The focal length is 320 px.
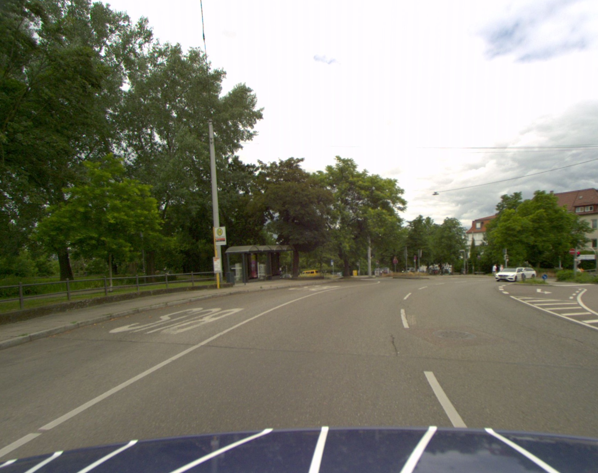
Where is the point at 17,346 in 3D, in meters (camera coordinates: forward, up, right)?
(6.70, -2.21, -5.58)

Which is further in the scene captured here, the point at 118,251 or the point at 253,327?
the point at 118,251

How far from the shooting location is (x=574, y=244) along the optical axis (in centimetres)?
4705

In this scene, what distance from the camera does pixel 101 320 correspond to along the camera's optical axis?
30.7 ft

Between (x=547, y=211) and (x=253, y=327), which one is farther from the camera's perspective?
(x=547, y=211)

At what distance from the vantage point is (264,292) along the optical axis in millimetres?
17582

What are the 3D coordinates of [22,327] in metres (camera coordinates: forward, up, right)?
(8.80, -2.40, -7.17)

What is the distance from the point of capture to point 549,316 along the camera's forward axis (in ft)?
30.4

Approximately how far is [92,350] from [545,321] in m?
11.5

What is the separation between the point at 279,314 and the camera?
33.9 ft

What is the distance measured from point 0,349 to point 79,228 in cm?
1104

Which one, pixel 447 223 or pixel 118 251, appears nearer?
pixel 118 251

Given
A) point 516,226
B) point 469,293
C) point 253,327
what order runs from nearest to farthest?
point 253,327 < point 469,293 < point 516,226

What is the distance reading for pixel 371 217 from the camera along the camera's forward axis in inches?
1069

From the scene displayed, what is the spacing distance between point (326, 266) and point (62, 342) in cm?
6950

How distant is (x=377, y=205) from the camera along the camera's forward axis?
110 feet

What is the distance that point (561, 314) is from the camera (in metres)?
9.64

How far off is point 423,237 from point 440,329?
1641 inches

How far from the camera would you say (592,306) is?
1180 cm

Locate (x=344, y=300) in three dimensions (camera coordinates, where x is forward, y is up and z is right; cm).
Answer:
(1379, -284, 203)

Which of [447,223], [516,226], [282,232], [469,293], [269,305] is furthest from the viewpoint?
[447,223]

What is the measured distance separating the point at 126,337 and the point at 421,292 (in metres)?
14.8

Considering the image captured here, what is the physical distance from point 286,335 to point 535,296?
1545 centimetres
